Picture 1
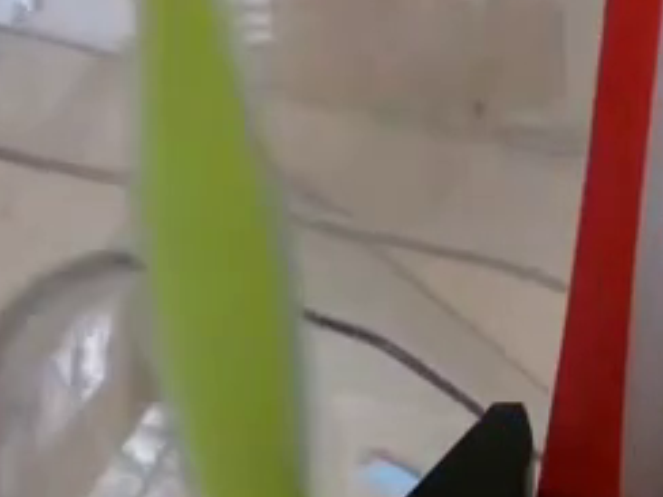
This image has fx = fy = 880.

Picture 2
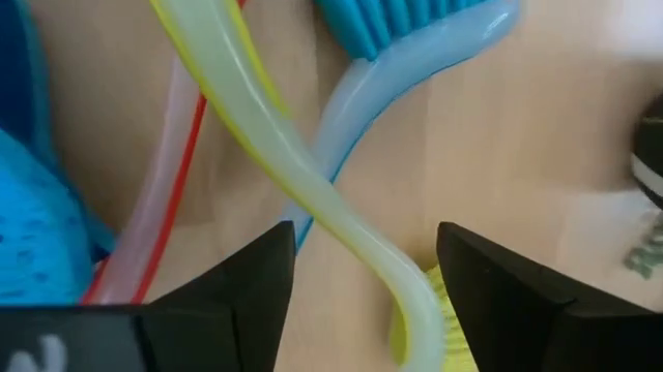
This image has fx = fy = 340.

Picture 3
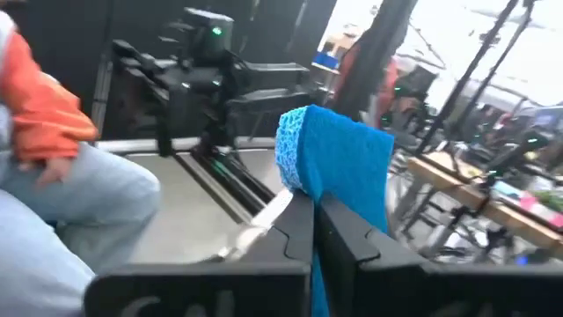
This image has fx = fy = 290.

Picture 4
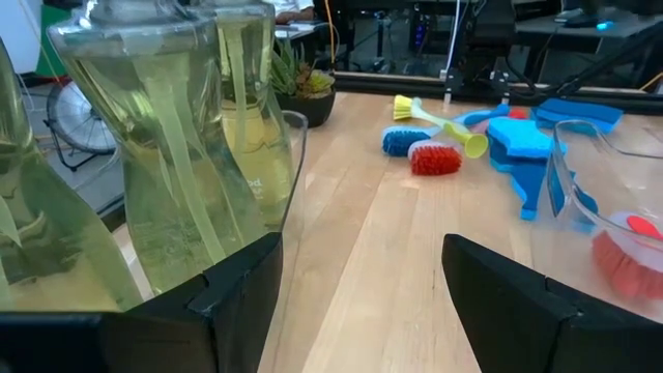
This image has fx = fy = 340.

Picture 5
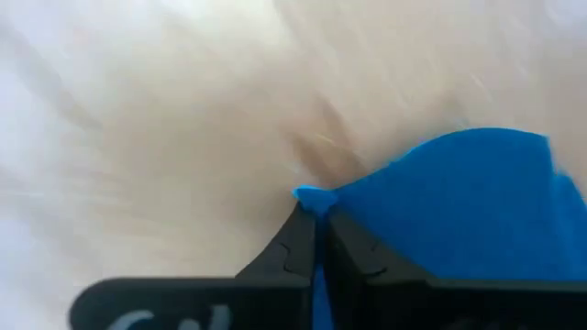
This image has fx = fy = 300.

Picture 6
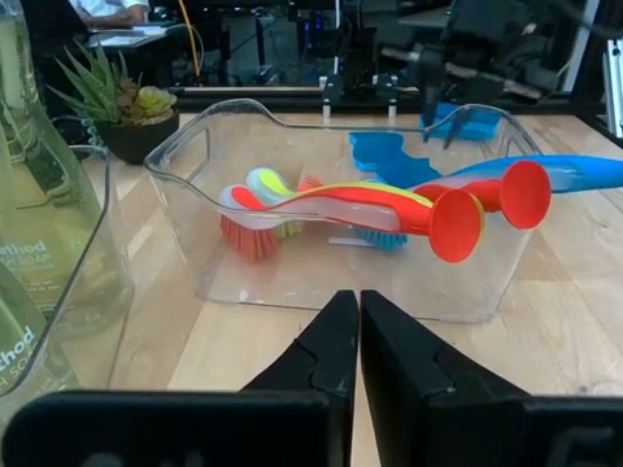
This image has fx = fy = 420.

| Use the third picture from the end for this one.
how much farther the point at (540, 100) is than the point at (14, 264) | 0.498 metres. |
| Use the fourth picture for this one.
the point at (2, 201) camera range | 0.150 metres. |
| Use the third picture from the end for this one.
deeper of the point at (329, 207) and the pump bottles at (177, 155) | The point at (329, 207). |
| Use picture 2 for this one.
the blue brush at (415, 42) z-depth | 0.110 metres. |
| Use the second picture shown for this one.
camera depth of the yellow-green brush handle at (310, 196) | 0.116 metres. |
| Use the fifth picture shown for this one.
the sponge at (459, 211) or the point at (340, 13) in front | The point at (340, 13). |
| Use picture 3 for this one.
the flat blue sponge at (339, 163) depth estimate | 0.105 metres. |
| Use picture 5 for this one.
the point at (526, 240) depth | 0.139 metres. |
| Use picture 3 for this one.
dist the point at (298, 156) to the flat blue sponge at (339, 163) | 0.017 metres. |
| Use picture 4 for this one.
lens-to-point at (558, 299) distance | 0.066 metres. |
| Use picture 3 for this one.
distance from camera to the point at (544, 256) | 1.209 metres. |
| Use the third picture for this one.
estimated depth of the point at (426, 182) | 1.478 metres. |
